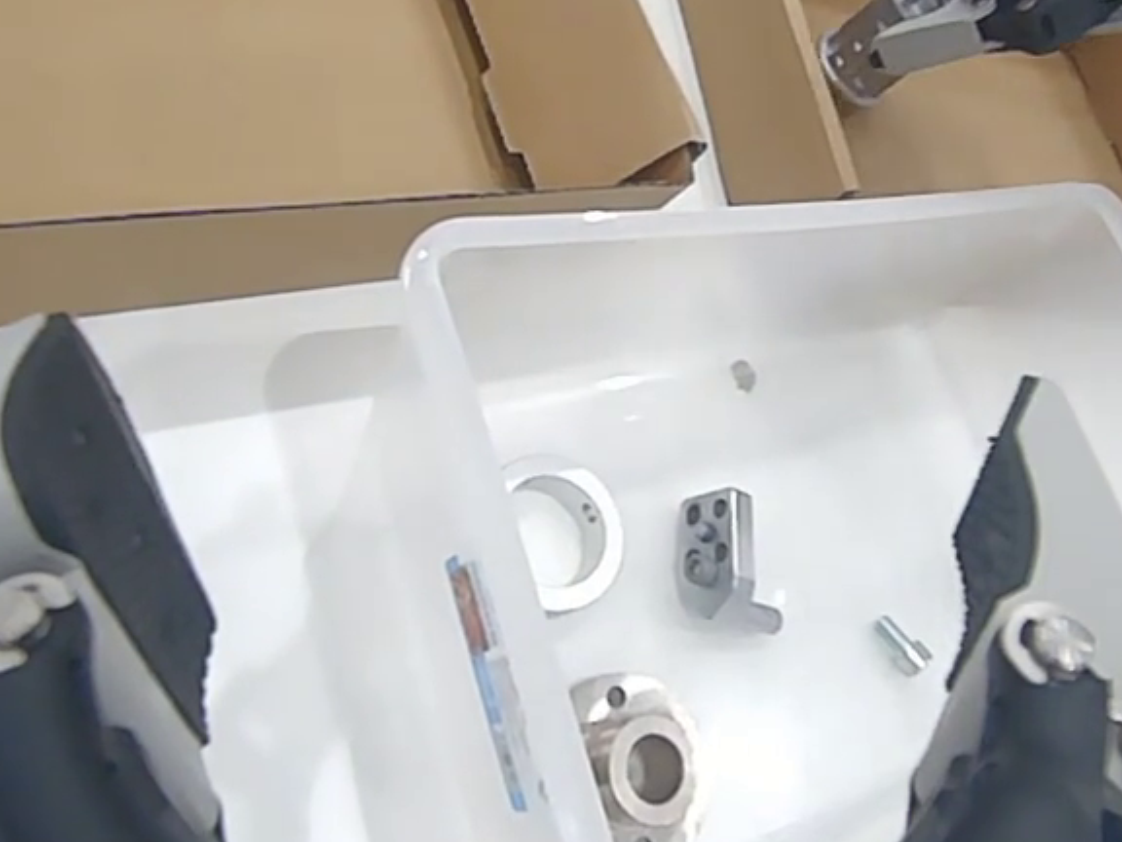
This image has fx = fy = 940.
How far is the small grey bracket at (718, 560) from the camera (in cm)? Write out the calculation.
True span ≈ 4.6 cm
Edge pixels: (701, 494), (736, 628)
Apparent span = √((736 - 701)² + (628 - 494)²) = 138 px
Distance = focal length × true span / apparent span = 940 × 4.6 / 138 = 31.3 cm
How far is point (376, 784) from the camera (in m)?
0.259
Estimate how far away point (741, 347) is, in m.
0.369
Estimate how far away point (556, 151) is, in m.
0.340
